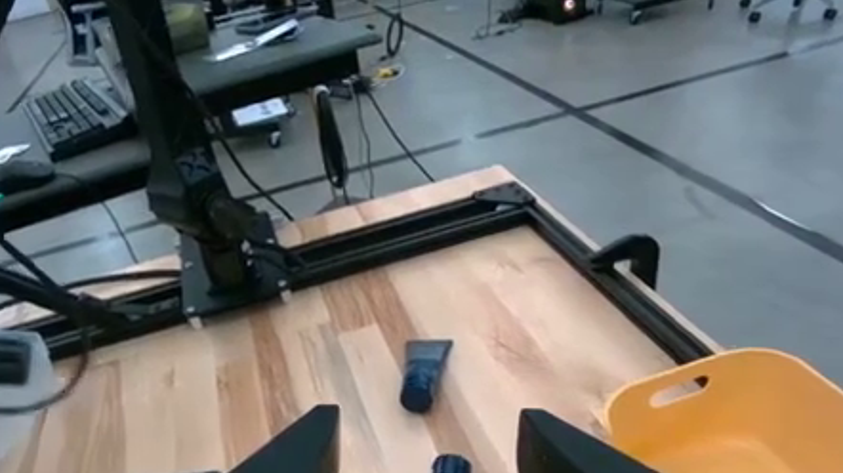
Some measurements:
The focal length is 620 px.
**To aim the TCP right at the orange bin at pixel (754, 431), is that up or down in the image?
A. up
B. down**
B

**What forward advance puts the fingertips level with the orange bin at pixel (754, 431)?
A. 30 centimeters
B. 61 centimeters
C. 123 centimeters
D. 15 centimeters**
A

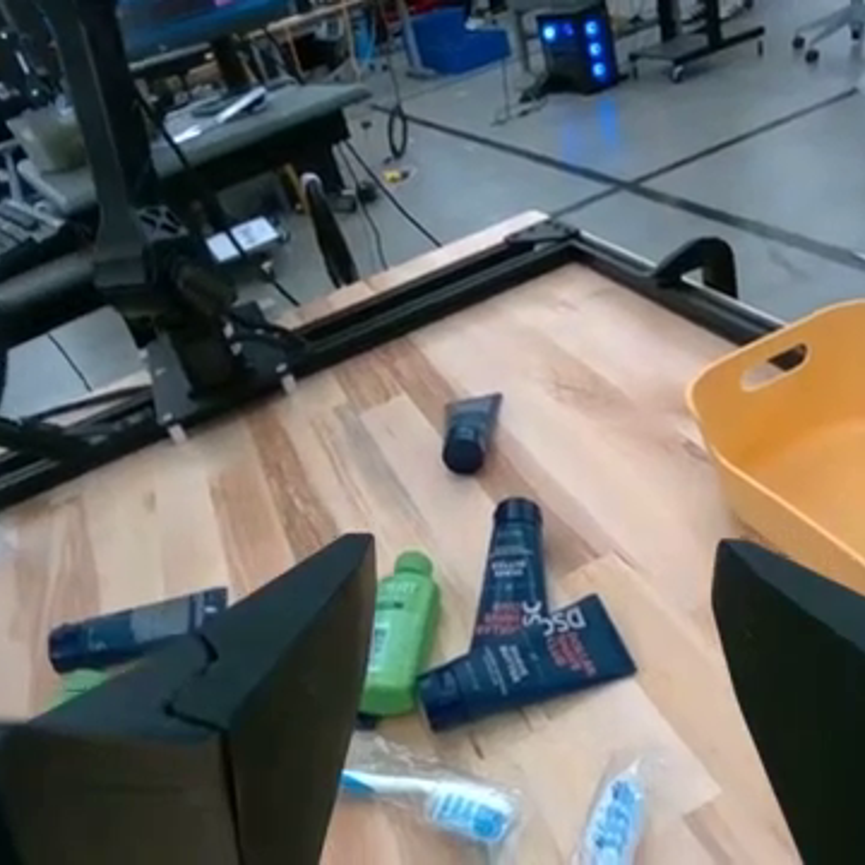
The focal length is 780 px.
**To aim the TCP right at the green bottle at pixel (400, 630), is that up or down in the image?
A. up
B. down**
B

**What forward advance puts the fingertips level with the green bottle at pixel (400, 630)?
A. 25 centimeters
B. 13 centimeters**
A

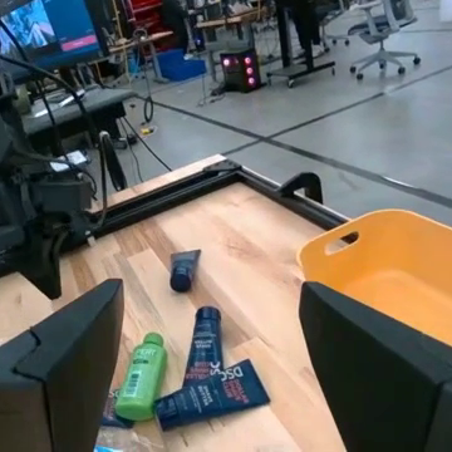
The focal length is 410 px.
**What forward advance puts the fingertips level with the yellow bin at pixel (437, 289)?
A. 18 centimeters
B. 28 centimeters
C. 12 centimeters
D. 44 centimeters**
B

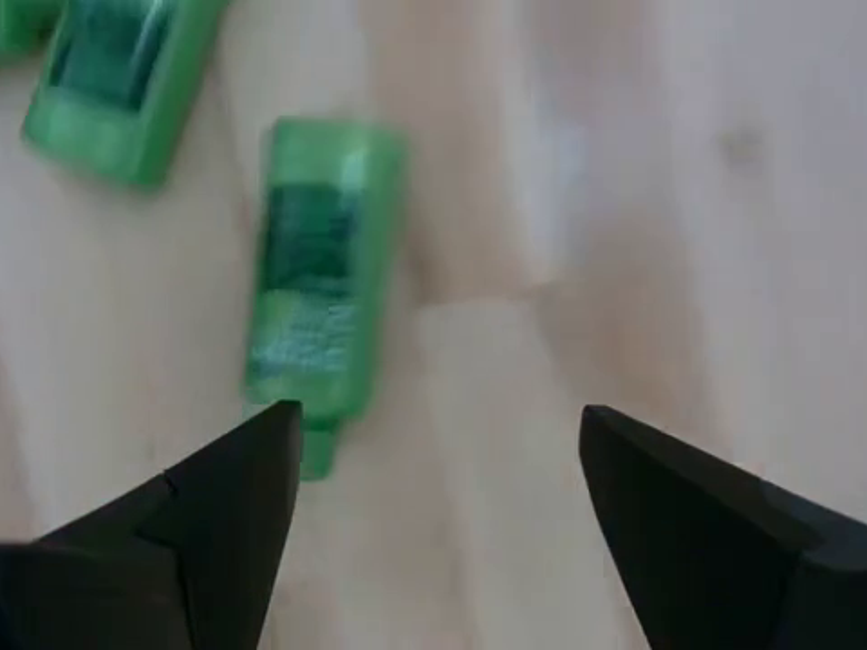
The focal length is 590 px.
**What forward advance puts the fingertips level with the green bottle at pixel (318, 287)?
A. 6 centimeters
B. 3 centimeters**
A

